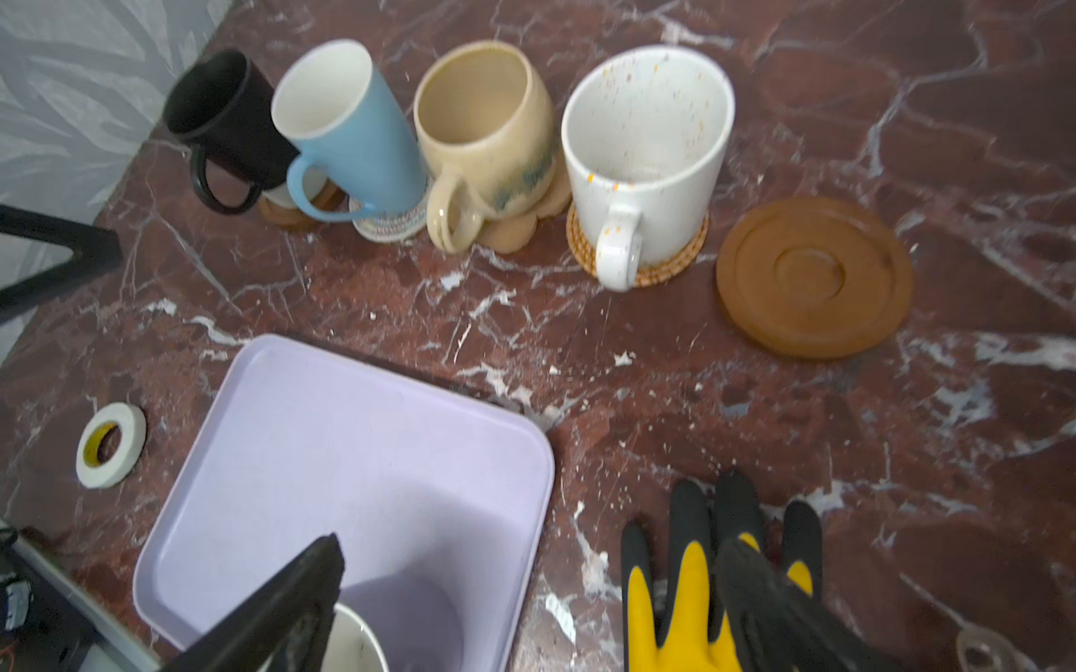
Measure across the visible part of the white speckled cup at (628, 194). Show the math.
True size ≈ 13.6 cm
Endpoints: (604, 287), (667, 45)
Size in the image = √((667 − 604)² + (287 − 45)²) = 250 px
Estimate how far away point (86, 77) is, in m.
0.514
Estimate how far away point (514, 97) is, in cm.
28.8
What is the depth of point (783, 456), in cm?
22.9
